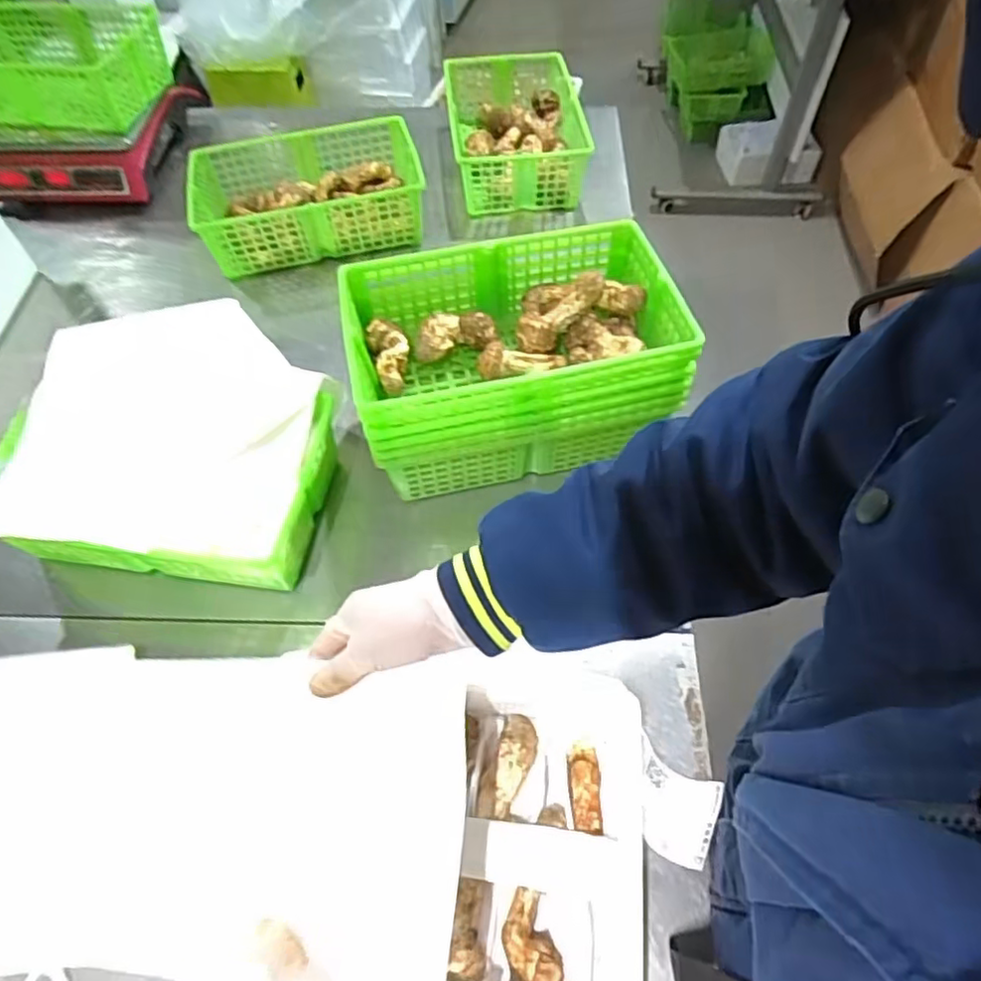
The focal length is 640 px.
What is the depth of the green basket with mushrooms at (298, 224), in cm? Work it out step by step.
Edge pixels: (187, 221), (425, 178)
True size ≈ 37.1 cm
Apparent size = √((425 - 187)² + (221 - 178)²) = 242 px
Depth = focal length · true size / apparent size = 640 · 37.1 / 242 = 98.1 cm
